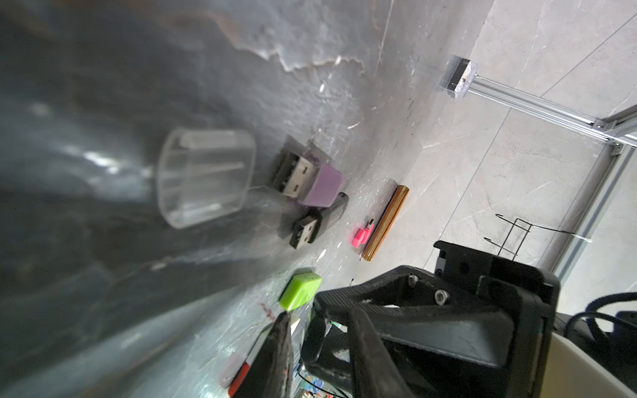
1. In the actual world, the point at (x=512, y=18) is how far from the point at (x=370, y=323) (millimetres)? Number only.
739
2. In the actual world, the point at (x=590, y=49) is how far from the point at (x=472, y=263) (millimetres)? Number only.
706
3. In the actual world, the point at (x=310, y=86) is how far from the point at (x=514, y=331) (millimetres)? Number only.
124
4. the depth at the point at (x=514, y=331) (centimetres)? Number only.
10.3
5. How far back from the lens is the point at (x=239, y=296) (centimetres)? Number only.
9.4
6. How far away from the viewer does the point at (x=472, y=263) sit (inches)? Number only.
5.2
